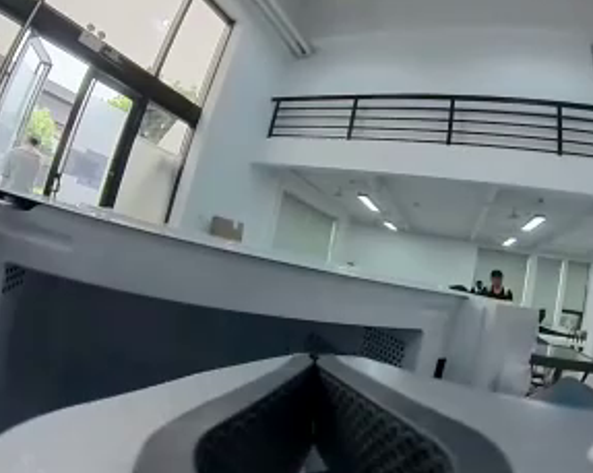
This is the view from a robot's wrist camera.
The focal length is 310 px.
**Question:** Depth comparison between the surface at x=186, y=195 and the surface at x=290, y=389: which is farther? Tell me briefly.
**Answer:** Farther: the surface at x=186, y=195

**Question:** How far off is the surface at x=335, y=273 from whoever took this picture in feet? Tell me briefly.
**Answer:** Looks like 0.6 ft.

**Question:** From this vantage point, how far off is the surface at x=275, y=145 in feet? Tell me briefly.
**Answer:** Around 15.8 ft.

**Question:** Determine whether the surface at x=498, y=122 is positioned at a distance of less than 20 ft from the camera.
**Answer:** Yes.

**Question:** I want to know how far the surface at x=135, y=91 is from the surface at x=546, y=155. I need it in feet. Tell me briefly.
**Answer:** roughly 16.6 ft

**Question:** Let me know the depth of the surface at x=546, y=155. I need it in feet. Tell me briefly.
**Answer:** 10.0 ft from the camera.

